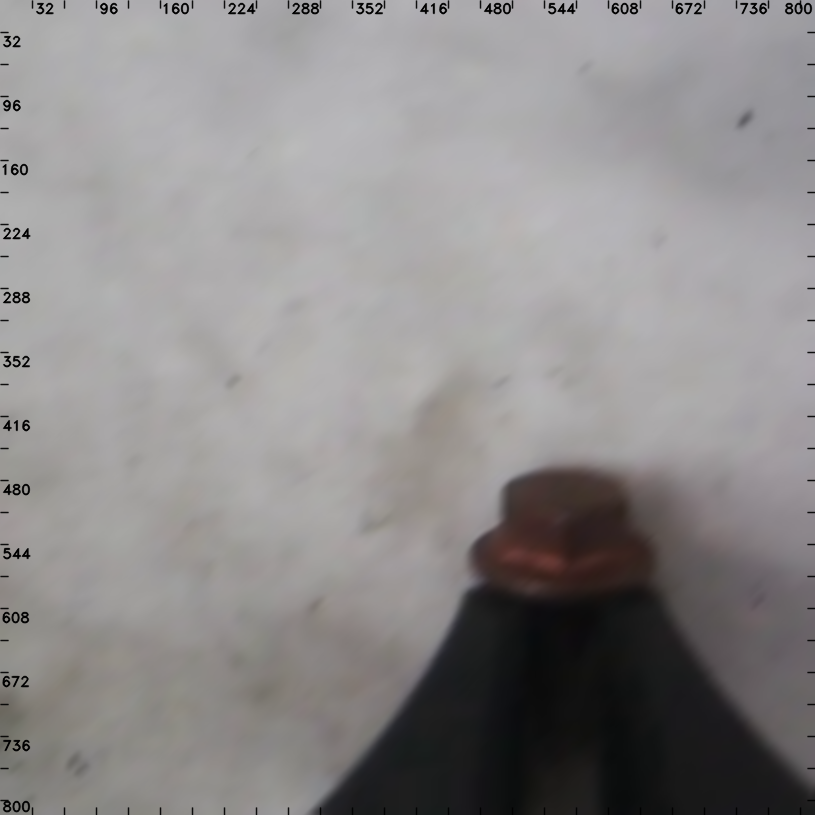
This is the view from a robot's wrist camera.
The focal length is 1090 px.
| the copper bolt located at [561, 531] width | 0.6 inches |
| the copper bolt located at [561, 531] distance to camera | 4.4 inches |
